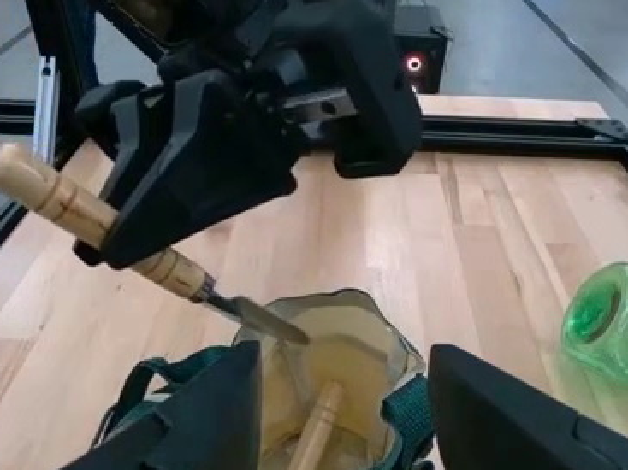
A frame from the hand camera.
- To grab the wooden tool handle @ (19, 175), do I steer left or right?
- left
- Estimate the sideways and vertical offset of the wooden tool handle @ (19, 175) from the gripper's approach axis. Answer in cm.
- 10.5 cm to the left, 2.3 cm up
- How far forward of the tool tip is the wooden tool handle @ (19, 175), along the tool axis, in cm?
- around 8.8 cm
